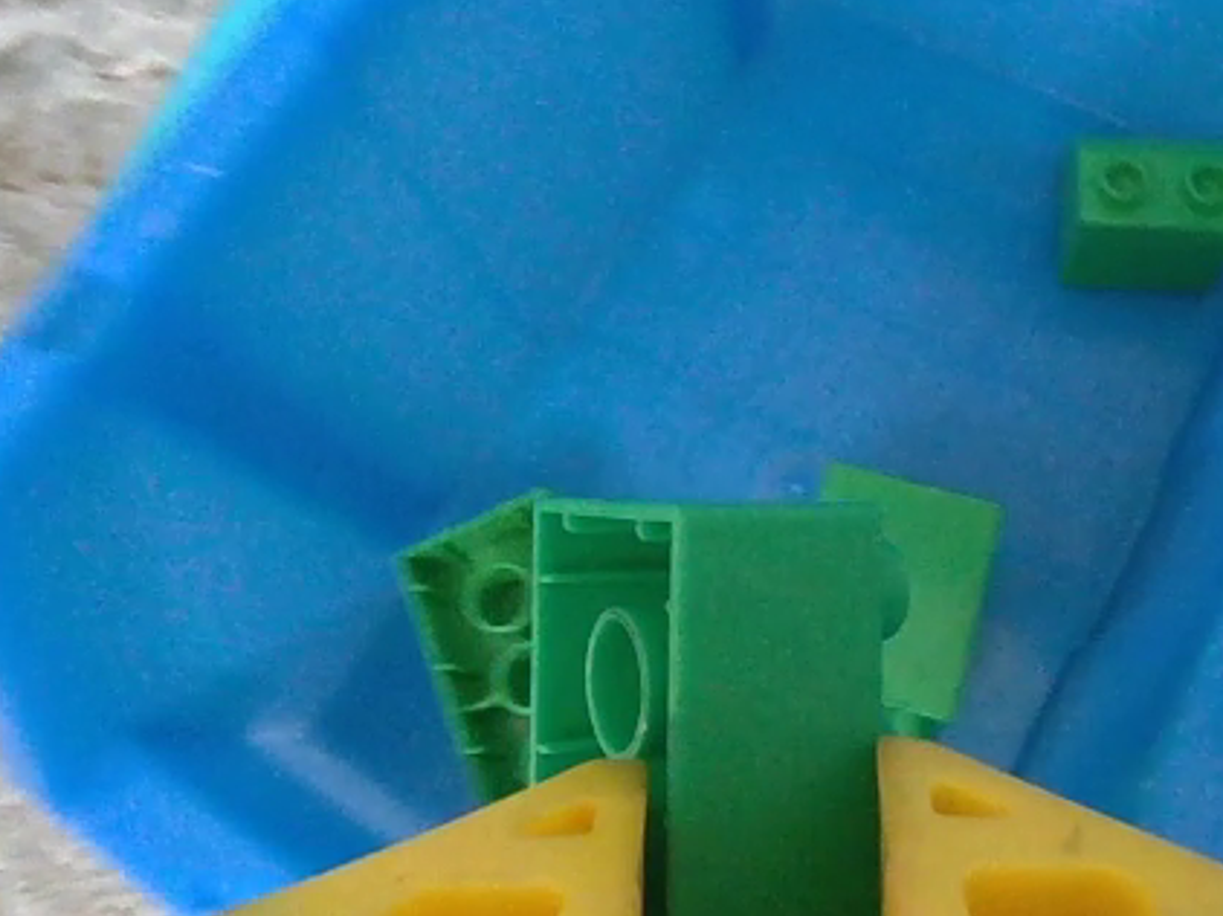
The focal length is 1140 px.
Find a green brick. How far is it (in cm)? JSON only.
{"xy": [465, 578], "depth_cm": 21.6}
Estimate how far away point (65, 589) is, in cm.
15.4
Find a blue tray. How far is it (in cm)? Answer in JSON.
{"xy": [633, 178], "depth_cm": 24.7}
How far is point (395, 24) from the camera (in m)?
0.16
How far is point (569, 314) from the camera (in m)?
0.25
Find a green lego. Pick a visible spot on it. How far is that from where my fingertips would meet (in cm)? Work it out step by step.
Where the fingertips would meet: pixel (761, 812), depth ≈ 9.3 cm
Green lego: pixel (1154, 207), depth ≈ 21.8 cm
Forward = object depth - fingertip depth = 21.8 - 9.3 = 12.5 cm
Right of the fingertips ≈ 7.7 cm
Down from the fingertips ≈ -7.0 cm
Total distance = √(forward² + right² + down²) = √(12.5² + 7.7² + (-7.0)²) = 16.3 cm
